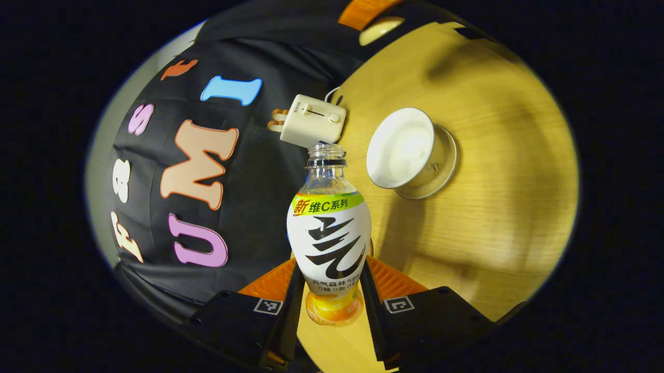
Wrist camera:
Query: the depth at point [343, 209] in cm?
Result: 9.0 cm.
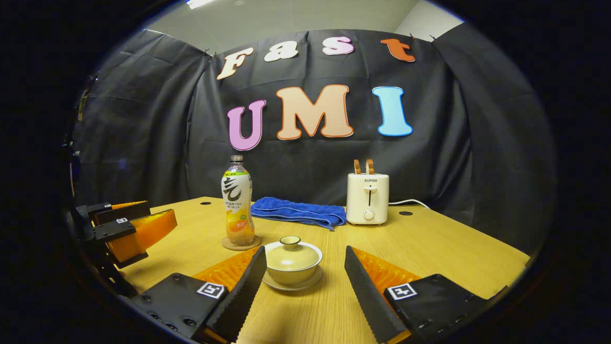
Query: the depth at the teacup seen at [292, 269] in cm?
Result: 16.5 cm.
